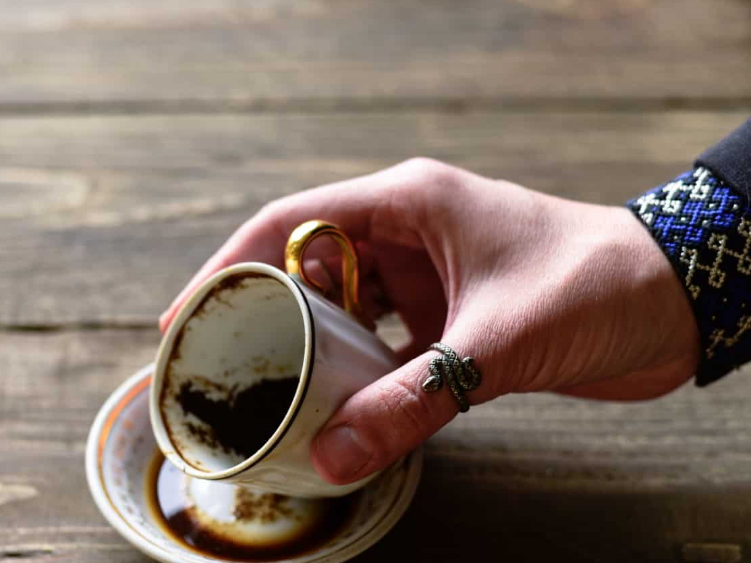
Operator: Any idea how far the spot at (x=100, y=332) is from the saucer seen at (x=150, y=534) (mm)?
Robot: approx. 128 mm
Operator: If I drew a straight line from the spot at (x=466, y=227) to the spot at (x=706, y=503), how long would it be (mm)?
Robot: approx. 120 mm
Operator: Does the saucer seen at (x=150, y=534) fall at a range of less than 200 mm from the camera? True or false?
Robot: false
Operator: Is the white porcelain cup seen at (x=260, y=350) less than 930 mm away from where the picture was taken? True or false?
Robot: true
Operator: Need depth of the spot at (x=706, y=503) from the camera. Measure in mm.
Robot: approx. 489 mm
